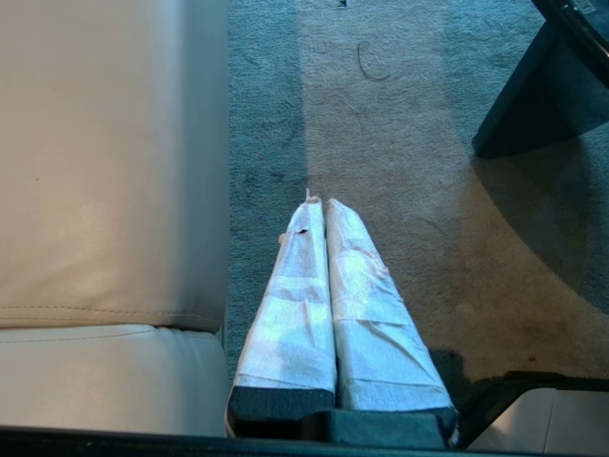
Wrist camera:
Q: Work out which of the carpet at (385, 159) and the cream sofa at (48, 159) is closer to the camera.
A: The cream sofa is closer.
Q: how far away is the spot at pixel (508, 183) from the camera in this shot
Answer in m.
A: Roughly 0.724 meters from the viewpoint.
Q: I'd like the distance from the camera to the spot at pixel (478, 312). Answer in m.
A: It's 0.664 meters away.
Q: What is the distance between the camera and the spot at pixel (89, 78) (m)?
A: It's roughly 0.268 meters from the lens.
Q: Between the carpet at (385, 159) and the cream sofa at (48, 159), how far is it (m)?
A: 0.574 meters
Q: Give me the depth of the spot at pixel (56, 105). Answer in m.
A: Approximately 0.261 meters.
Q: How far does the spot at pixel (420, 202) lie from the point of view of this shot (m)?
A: 0.712 meters.
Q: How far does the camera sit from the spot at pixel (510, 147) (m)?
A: About 0.692 meters.
